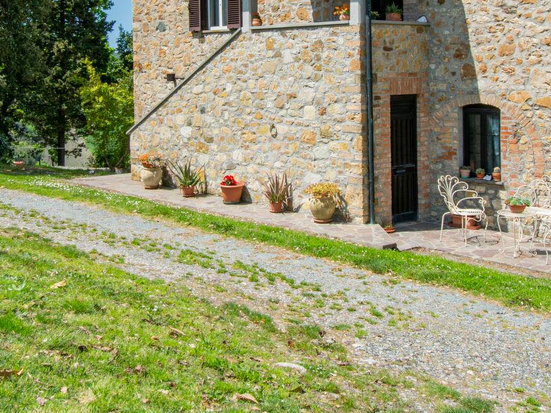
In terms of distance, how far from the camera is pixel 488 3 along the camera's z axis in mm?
13953

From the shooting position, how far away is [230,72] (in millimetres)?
16200

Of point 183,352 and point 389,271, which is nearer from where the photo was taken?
point 183,352

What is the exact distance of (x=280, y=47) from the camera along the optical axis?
49.7ft

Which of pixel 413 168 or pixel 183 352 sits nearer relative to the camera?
pixel 183 352

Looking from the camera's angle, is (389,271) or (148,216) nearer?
(389,271)

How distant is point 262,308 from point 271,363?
176 cm

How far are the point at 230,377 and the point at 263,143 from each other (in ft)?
31.4

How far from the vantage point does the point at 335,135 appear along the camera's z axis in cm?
1444

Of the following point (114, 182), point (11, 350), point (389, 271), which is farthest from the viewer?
point (114, 182)

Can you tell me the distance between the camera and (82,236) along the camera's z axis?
38.6 ft

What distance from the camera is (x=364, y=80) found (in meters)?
13.8

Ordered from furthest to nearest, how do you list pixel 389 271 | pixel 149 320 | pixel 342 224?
pixel 342 224, pixel 389 271, pixel 149 320

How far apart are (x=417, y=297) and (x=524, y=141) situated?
17.6 feet

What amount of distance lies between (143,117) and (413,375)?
12658 millimetres

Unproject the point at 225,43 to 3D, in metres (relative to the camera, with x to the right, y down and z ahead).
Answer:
(-1.07, -3.44, 16.19)

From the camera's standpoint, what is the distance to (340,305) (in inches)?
366

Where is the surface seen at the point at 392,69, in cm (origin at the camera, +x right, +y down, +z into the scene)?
(219, -257, 1445)

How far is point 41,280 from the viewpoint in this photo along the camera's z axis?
8462 mm

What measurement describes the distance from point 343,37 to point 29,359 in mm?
9442

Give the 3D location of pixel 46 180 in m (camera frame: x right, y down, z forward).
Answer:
(-5.57, -0.67, 19.02)

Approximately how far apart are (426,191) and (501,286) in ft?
17.8

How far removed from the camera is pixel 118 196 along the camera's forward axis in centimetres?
1629
